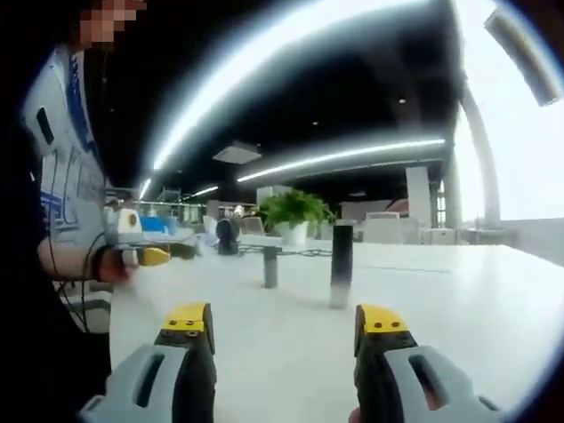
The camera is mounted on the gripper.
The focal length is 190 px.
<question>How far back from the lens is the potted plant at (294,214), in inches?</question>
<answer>roughly 37.9 inches</answer>
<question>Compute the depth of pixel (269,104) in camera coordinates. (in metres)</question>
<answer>roughly 2.474 metres</answer>
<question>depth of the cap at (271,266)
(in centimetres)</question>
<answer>roughly 33.8 centimetres</answer>
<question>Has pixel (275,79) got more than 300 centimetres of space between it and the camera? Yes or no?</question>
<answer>no</answer>
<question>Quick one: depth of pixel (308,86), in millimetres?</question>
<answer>roughly 2077 millimetres</answer>
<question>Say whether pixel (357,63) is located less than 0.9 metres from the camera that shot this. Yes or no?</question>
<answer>no</answer>
